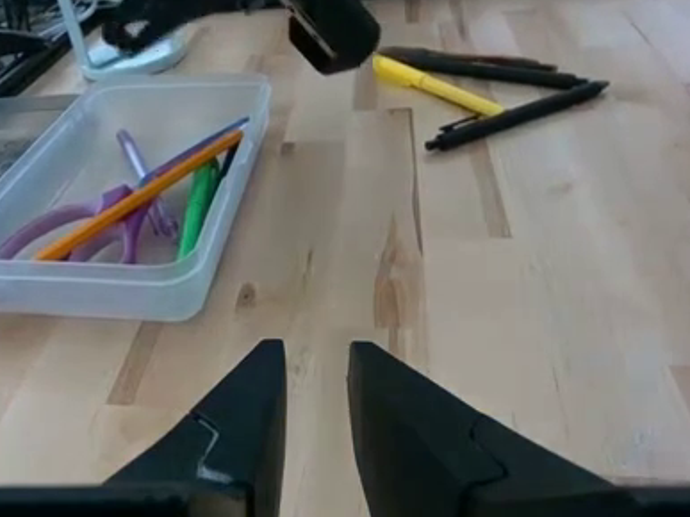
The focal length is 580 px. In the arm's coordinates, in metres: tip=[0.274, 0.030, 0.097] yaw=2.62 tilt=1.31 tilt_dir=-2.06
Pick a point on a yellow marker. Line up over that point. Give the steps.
Yellow marker: at (434, 90)
Going straight down, the gripper lands: below the image
Error right in the image ≈ 0.104 m
Error up in the image ≈ 0.332 m
Image right, in the arm's axes = (cos(yaw), sin(yaw)) = (cos(2.62), sin(2.62)) = (-0.867, 0.498)
Image up, in the arm's axes = (-sin(yaw), cos(yaw)) = (-0.498, -0.867)
Move = error right × image right + error up × image up = 0.104 × (-0.867, 0.498) + 0.332 × (-0.498, -0.867) = (-0.256, -0.236) m
New position = tip + move = (0.274, 0.030) + (-0.256, -0.236) = (0.018, -0.206) m
Distance to move = √((-0.256)² + (-0.236)²) = 0.348 m
Lined up before the move (within 0.02 m)? 0.348 ≥ 0.02, so no
